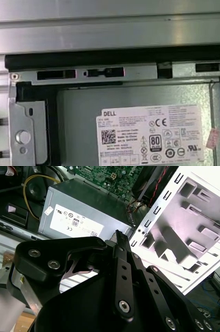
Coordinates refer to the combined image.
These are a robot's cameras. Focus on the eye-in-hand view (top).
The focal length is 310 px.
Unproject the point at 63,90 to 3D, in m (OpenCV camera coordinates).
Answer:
(-0.034, 0.005, 0.221)

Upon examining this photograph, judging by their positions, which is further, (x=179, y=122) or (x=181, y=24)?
(x=181, y=24)

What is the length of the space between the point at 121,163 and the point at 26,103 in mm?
81

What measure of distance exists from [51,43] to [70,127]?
18.6cm

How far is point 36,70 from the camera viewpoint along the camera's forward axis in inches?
8.31

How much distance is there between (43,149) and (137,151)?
0.226 ft

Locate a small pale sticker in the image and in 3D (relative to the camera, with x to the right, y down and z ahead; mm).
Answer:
[212,137], at (75, 40, 235)

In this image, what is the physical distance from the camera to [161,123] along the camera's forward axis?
0.755 feet

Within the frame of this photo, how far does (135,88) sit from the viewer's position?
229 millimetres

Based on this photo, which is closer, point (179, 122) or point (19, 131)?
point (19, 131)

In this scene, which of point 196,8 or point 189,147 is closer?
point 189,147

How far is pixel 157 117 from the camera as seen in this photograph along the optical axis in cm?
23.0

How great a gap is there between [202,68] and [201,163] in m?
0.069

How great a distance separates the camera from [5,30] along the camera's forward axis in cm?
37.5

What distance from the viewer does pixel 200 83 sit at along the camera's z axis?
0.236 meters

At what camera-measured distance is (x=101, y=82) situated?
0.219 m

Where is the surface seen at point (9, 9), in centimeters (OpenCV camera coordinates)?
(-12.5, -9.2, 37.8)

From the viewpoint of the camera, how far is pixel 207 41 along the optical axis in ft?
1.350
